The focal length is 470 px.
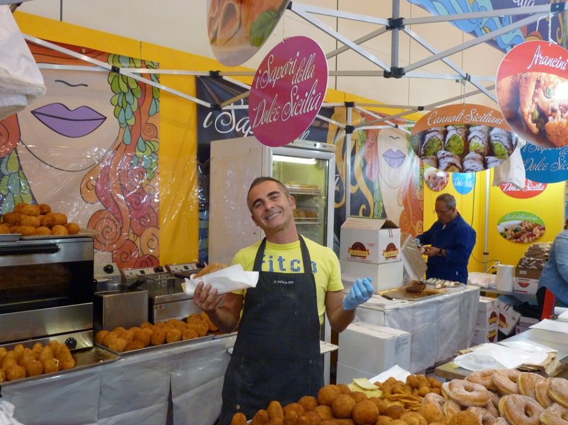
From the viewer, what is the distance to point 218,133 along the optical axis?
4857 mm

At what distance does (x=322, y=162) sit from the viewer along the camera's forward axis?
487 centimetres

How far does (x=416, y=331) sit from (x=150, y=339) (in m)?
2.81

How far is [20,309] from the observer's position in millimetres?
2905

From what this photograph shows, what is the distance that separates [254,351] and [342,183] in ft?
13.8

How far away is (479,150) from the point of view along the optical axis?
453 centimetres

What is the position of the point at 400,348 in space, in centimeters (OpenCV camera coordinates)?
(107, 124, 434)

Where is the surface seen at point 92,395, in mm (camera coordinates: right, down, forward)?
(-1183, 1129, 2925)

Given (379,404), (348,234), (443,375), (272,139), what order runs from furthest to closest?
(348,234)
(272,139)
(443,375)
(379,404)

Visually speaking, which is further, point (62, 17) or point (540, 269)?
point (540, 269)

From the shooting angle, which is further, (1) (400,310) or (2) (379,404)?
(1) (400,310)

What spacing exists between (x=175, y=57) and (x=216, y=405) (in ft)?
10.4

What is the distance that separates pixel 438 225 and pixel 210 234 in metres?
3.14

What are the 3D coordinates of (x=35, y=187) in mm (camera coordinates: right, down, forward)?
(-1948, -194, 3728)

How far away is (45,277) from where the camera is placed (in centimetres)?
303

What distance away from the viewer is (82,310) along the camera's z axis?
314 centimetres

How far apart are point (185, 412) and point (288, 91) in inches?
92.1

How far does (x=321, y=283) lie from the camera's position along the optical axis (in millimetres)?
2552

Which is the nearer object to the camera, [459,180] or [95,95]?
[95,95]

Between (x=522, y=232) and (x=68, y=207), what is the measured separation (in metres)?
8.28

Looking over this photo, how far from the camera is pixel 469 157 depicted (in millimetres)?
4566

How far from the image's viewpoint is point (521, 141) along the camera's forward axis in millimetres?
6195

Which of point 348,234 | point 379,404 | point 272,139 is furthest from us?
point 348,234
